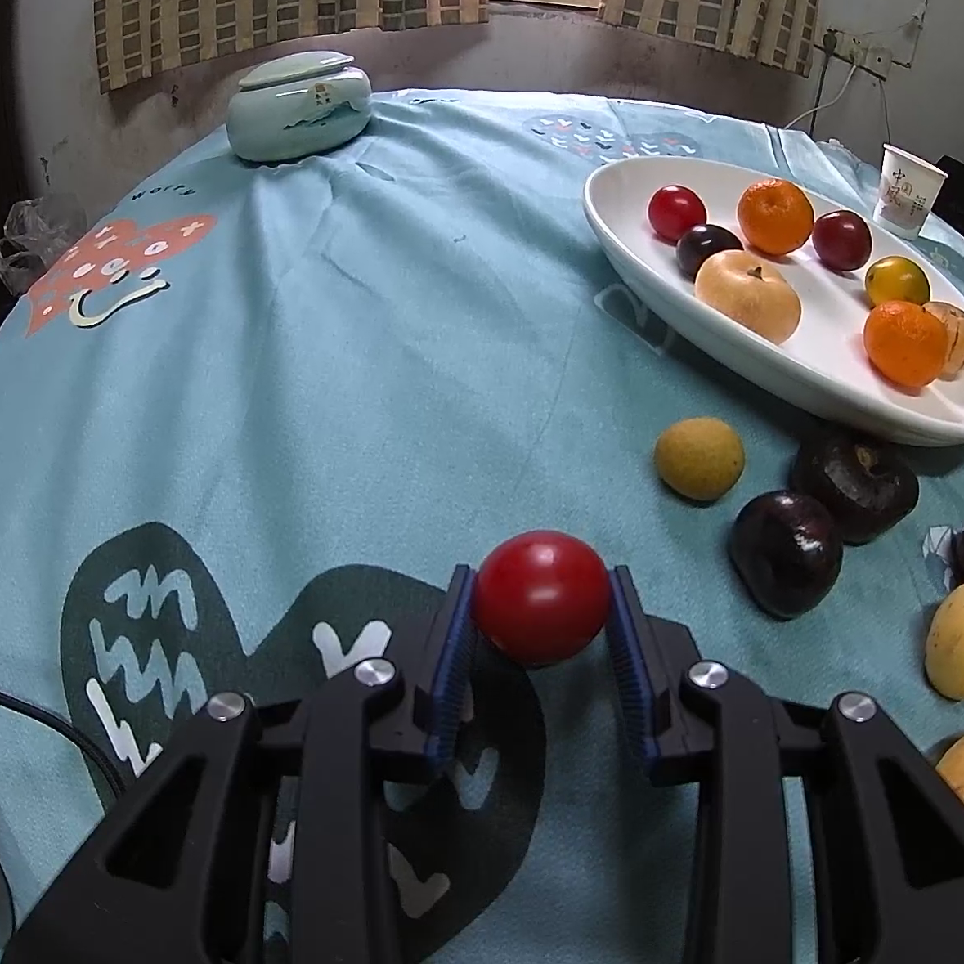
Prompt: If this photo were mirrored horizontally, which would appear on the right, the cherry tomato located at (x=540, y=605) or the red fruit located at (x=840, y=236)?
Response: the cherry tomato

Prompt: Left or right: which direction should I push the paper cup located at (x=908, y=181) to close its gap with the photo's centre line?
Response: left

Prompt: If the arm carries something sideways from the cherry tomato located at (x=540, y=605) to the paper cup, which direction does it move across the picture, right or left?
Response: right

Prompt: Stretching a string straight from the camera to each, which of the cherry tomato located at (x=540, y=605) or the paper cup needs less string?
Response: the cherry tomato

